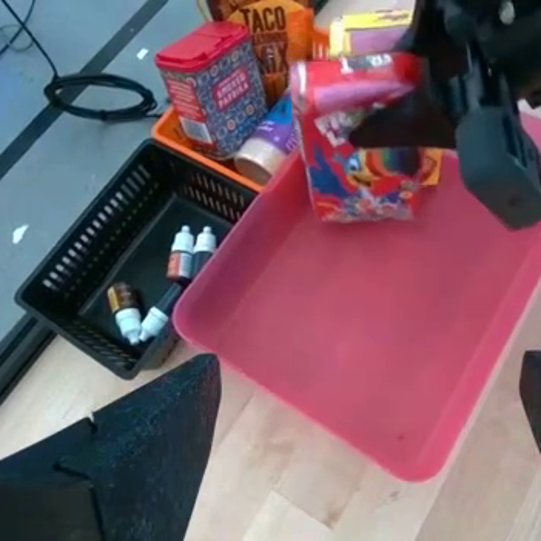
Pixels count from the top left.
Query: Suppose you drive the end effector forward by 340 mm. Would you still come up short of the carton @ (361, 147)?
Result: no
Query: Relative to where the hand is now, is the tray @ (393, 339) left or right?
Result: Confirmed: right.
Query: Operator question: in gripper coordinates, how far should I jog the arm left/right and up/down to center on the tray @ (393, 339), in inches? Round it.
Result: Go 2 in right and 4 in down.
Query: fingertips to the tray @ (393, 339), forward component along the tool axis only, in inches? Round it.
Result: Still 9 in.
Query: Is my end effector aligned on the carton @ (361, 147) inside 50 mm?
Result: yes
